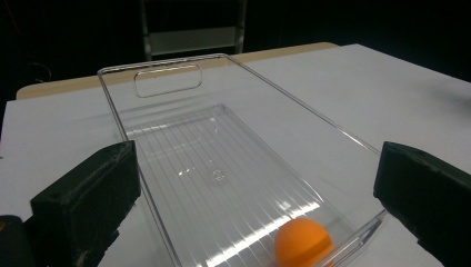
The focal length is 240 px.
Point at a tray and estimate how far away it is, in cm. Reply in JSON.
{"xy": [250, 164], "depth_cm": 27.4}
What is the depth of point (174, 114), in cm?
34.1
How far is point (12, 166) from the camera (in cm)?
24.9
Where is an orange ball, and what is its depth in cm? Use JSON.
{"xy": [303, 241], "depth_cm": 16.1}
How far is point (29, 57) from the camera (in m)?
1.328
